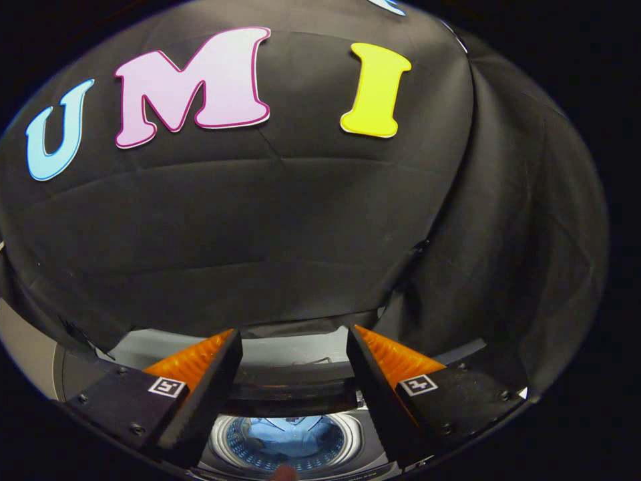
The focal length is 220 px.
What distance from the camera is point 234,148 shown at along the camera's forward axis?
1.304ft

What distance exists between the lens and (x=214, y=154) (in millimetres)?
393

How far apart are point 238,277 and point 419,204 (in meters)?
0.622

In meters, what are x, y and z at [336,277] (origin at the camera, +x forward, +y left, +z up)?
(0.721, -0.055, -0.144)

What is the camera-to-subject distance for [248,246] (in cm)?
56.7

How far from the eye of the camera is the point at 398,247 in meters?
0.710

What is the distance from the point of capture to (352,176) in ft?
1.688

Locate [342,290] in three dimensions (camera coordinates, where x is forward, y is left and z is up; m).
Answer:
(0.775, -0.086, -0.213)

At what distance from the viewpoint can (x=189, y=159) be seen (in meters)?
0.380

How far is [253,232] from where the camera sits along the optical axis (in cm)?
54.5

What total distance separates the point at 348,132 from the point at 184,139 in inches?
14.59

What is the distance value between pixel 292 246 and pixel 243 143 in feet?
1.121

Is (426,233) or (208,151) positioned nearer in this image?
(208,151)

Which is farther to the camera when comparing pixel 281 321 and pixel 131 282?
pixel 281 321

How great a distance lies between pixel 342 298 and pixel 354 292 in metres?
0.051

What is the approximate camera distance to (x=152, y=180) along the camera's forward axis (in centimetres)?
37.7
